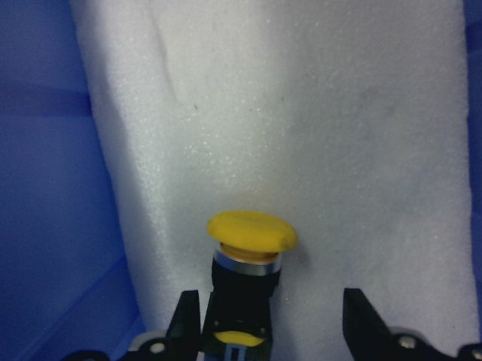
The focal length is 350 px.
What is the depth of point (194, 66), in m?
0.160
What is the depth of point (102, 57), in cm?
16.2
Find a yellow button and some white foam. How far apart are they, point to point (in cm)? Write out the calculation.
Yellow button: at (251, 231), depth ≈ 14.1 cm
White foam: at (313, 113), depth ≈ 15.9 cm
Offset across the image ≈ 5.9 cm
Depth offset = 15.9 − 14.1 = 1.8 cm
Distance = √(offset across the image² + depth offset²) = √(5.9² + 1.8²) = 6.2 cm
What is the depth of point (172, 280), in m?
0.175
